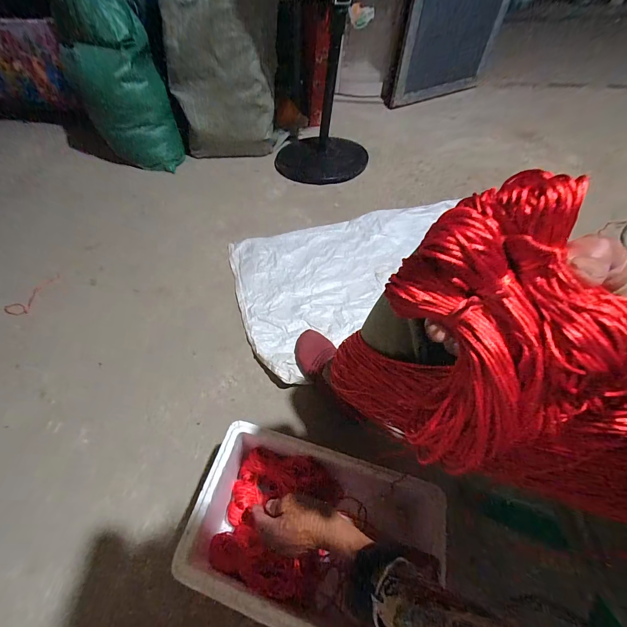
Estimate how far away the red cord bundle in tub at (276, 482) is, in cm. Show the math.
Edge pixels: (301, 455), (260, 597)
Physical size ~ 23.8 cm
Apparent size = sqrt((301 - 260)**2 + (597 - 455)**2) = 148 px
Focal length ~ 310 px
Distance = focal length * physical size / apparent size = 310 * 23.8 / 148 = 49.9 cm
